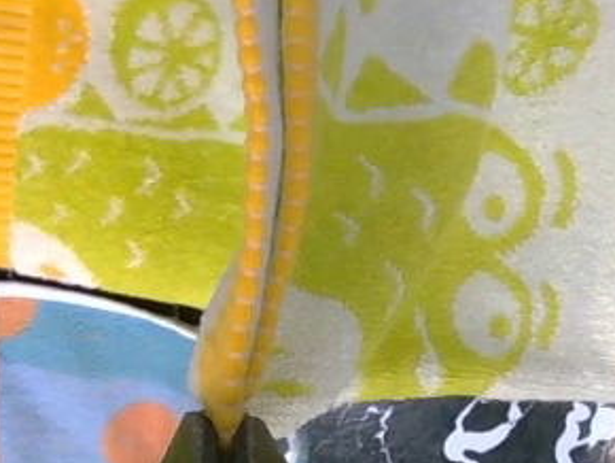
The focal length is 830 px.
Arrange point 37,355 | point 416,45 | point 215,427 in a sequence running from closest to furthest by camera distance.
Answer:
point 215,427 → point 416,45 → point 37,355

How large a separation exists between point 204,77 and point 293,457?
0.14 metres

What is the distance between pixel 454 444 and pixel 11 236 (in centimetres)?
17.6

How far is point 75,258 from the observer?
268mm

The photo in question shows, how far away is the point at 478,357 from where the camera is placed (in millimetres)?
264

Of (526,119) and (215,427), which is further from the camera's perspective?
(526,119)

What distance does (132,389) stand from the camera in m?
0.30

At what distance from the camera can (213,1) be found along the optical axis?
0.26 m

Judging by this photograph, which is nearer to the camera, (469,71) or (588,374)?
(469,71)

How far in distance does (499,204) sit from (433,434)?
0.328ft

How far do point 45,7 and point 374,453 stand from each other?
0.19 m

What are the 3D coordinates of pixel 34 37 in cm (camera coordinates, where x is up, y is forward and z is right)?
(5.8, 25.2, -8.3)

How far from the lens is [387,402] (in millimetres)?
305

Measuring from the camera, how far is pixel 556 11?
9.60 inches

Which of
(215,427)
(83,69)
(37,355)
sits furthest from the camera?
(37,355)

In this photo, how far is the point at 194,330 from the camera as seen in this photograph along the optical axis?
0.29 meters

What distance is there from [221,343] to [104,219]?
130mm

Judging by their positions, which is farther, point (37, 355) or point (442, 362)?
point (37, 355)

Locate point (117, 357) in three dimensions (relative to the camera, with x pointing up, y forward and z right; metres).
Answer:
(-0.047, 0.300, -0.070)

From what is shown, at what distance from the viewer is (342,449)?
12.29 inches

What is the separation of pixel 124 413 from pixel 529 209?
0.16m

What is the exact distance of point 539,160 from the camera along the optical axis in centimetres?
25.3

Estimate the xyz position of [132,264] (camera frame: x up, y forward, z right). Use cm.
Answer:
(-1.1, 27.1, -5.8)
